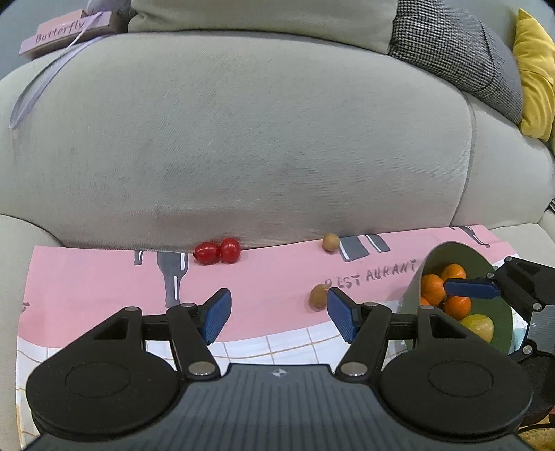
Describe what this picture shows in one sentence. A black two-fingered gripper points toward a sofa where small round items lie on a pink and white cloth, with a bowl of fruit and another black device on the right.
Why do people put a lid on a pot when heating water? A lid traps heat so the water boils sooner.
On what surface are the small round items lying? They are lying on a pink and white patterned cloth spread over a sofa seat.
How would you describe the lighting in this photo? Bright, soft and fairly even.
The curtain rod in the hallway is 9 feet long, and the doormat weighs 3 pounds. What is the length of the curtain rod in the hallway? The curtain rod in the hallway is 9 feet long.
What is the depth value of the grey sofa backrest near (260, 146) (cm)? 28.7
